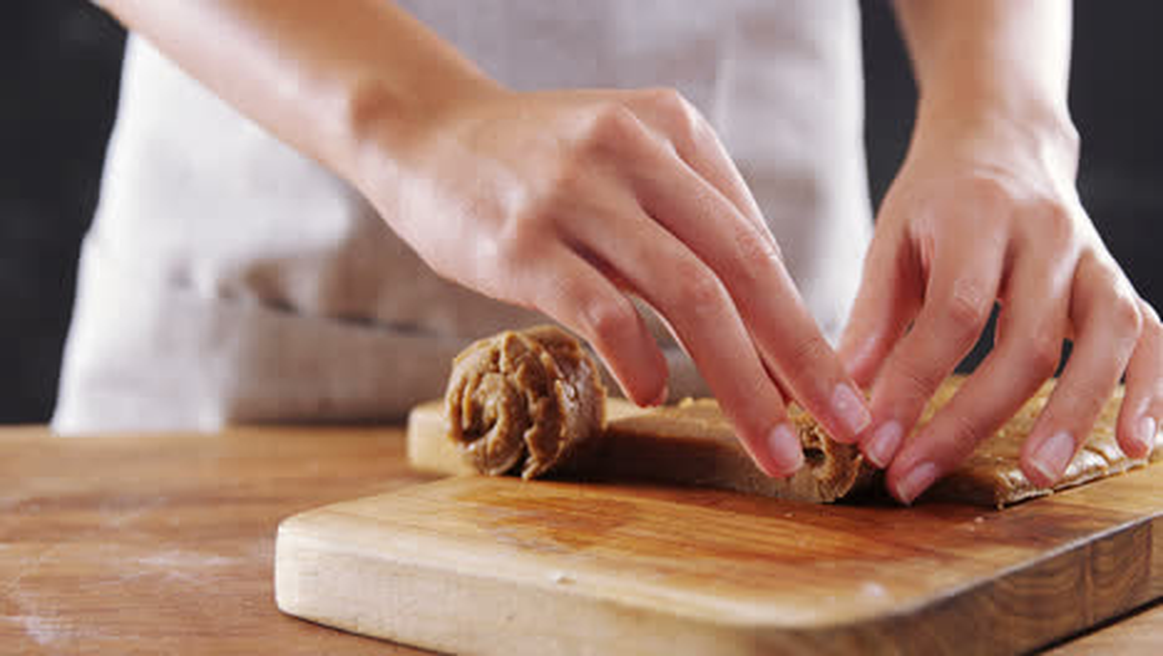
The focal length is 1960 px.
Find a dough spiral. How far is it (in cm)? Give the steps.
Position in the image: (525, 403)
Edge pixels: (446, 413), (605, 391)
Size in the image = √((605 − 446)² + (413 − 391)²) = 161 px
Physical size ≈ 5.0 cm
Depth = focal length × physical size ÷ size in the image = 1960 × 5.0 ÷ 161 = 60.9 cm
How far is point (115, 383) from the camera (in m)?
0.836
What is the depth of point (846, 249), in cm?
86.4
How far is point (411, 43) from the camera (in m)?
0.588
